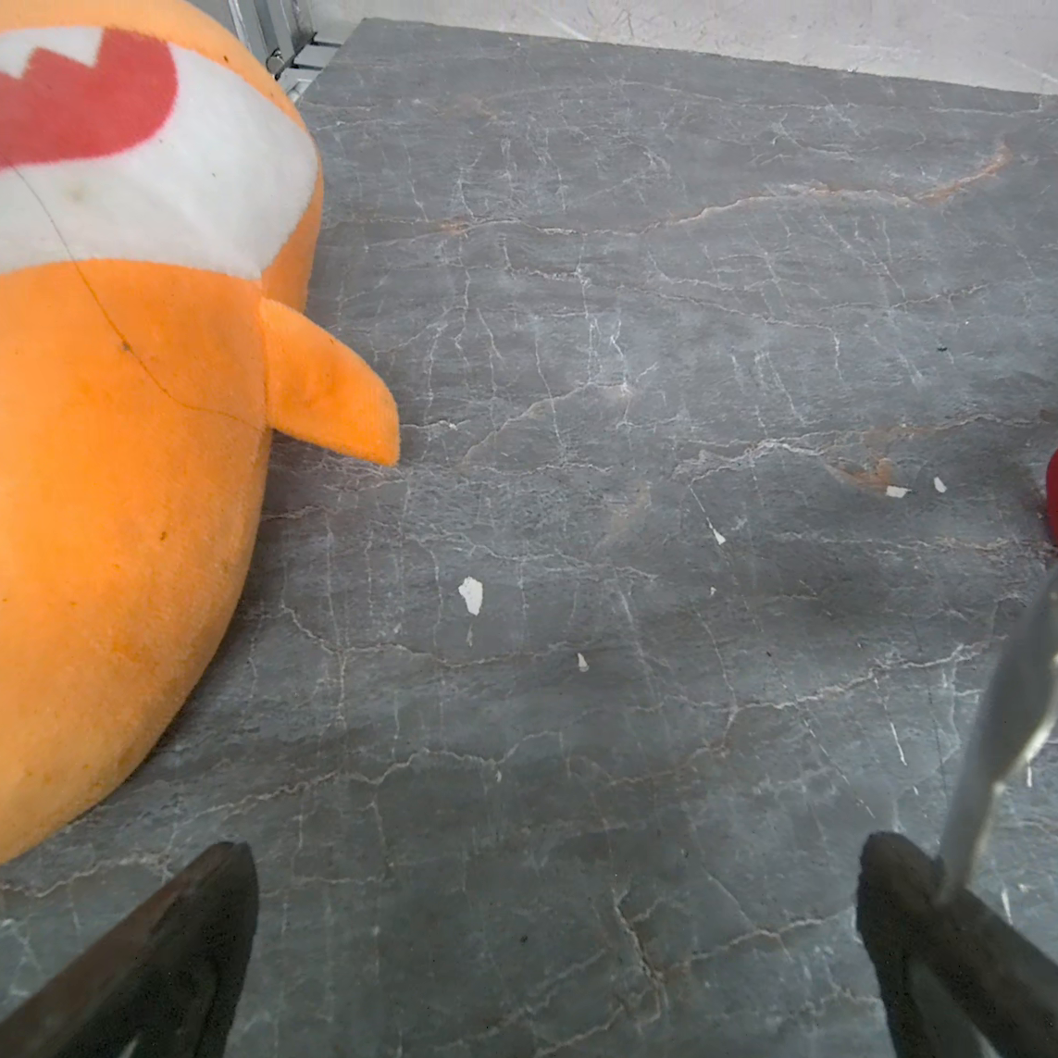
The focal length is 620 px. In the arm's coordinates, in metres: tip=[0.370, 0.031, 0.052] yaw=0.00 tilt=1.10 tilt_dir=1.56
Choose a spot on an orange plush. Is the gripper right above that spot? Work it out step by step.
Orange plush: at (55, 482)
Where the gripper would land: (553, 917)
Gap right in the image: about -0.096 m
Gap up in the image: about 0.062 m
Image right, in the arm's axes = (cos(yaw), sin(yaw)) = (cos(0.00), sin(0.00)) = (1.000, 0.000)
Image up, in the arm's axes = (-sin(yaw), cos(yaw)) = (0.000, 1.000)
Move = gap right * image right + gap up * image up = -0.096 * (1.000, 0.000) + 0.062 * (0.000, 1.000) = (-0.096, 0.062) m
New position = tip + move = (0.370, 0.031) + (-0.096, 0.062) = (0.274, 0.093) m
Length of the move = sqrt((-0.096)^2 + 0.062^2) = 0.114 m
Lined up (within 0.02 m)? 0.114 >= 0.02, so no
